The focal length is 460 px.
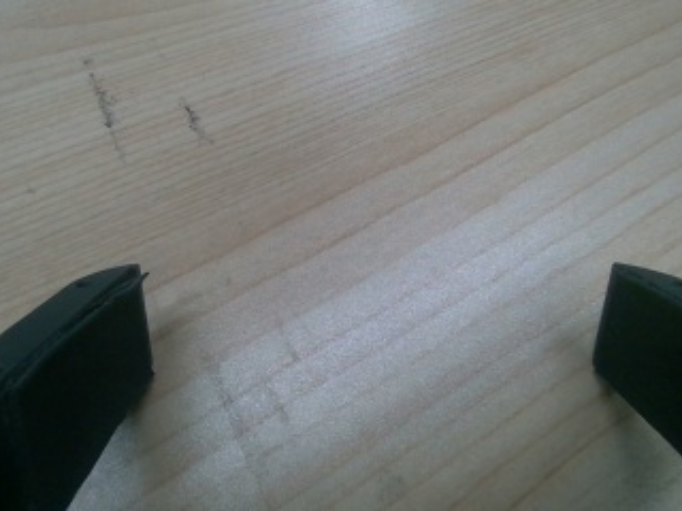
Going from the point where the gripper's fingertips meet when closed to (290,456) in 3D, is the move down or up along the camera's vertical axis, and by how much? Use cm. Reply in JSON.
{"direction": "down", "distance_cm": 3.2}

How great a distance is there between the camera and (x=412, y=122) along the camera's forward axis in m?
0.126

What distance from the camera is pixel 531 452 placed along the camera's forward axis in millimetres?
91

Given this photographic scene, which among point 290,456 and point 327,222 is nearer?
point 290,456

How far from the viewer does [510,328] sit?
102 millimetres

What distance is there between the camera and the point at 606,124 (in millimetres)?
128

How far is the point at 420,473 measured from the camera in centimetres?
8.8

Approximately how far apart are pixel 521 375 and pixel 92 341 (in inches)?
3.19

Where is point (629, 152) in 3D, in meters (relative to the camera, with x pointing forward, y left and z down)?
(0.124, -0.076, -0.027)

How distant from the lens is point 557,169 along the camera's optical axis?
4.75 inches

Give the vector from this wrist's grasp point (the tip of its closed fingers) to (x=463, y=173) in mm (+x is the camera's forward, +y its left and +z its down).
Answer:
(6, -26, -28)

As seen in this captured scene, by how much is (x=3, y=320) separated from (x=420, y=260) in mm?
95

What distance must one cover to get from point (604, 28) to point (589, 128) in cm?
4.2

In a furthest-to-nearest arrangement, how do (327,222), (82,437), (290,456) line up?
(327,222), (290,456), (82,437)

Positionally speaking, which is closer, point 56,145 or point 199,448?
point 199,448

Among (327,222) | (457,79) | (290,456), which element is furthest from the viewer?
(457,79)

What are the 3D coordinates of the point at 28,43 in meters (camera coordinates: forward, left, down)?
(0.137, 0.096, -0.065)

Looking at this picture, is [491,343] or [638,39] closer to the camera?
[491,343]

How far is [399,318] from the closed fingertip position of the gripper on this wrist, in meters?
0.015

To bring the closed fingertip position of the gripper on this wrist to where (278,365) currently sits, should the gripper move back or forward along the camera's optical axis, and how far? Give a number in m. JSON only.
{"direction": "back", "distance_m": 0.017}

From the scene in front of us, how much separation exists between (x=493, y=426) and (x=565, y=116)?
0.284 ft

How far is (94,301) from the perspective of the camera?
0.071 metres

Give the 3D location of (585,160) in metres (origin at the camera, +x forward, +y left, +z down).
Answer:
(0.122, -0.063, -0.025)

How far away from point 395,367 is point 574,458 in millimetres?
38

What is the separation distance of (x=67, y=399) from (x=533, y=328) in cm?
8.9

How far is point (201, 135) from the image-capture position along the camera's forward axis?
4.84 inches

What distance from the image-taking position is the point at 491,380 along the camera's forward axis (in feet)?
0.317
